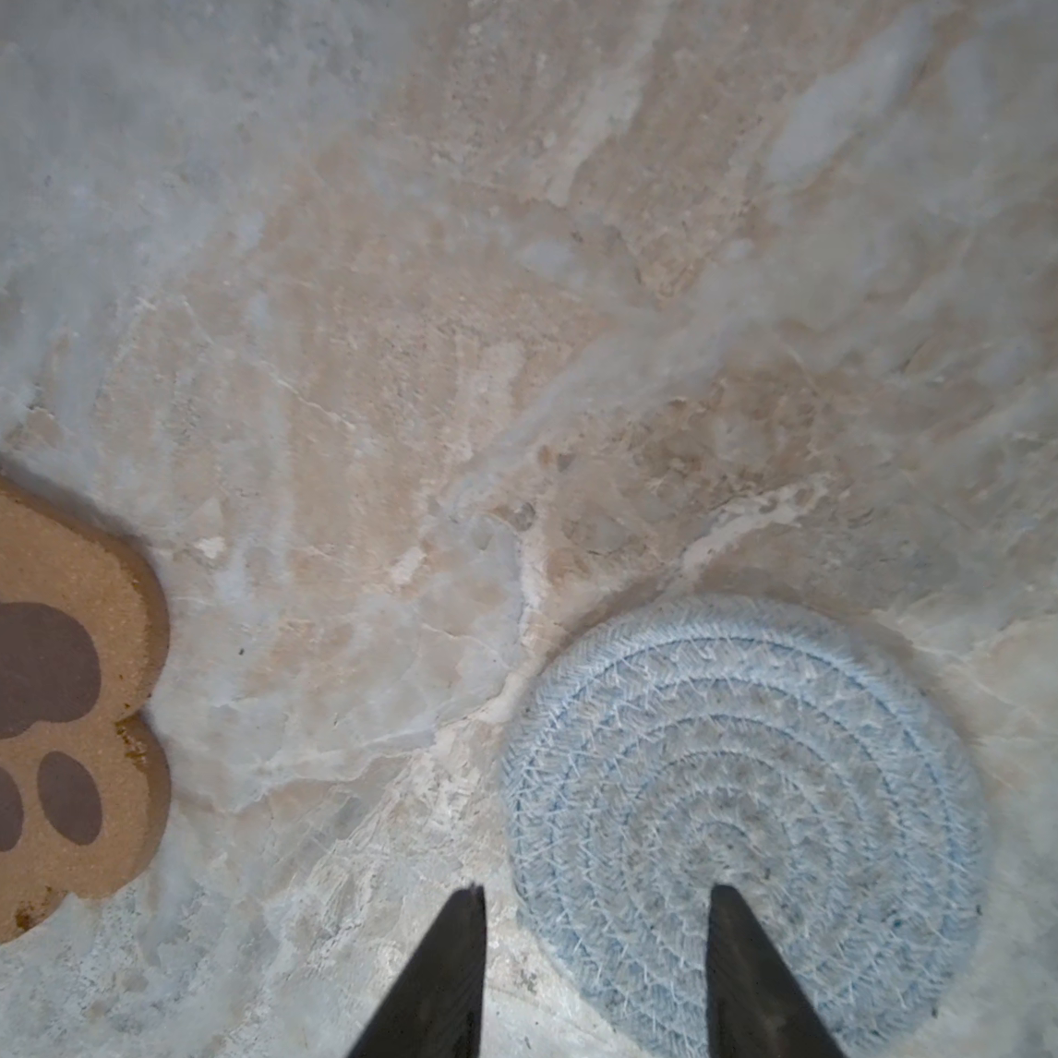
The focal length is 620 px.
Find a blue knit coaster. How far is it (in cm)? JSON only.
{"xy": [744, 789], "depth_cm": 14.7}
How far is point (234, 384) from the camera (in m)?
0.166
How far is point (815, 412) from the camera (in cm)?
14.0
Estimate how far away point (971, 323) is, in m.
0.132
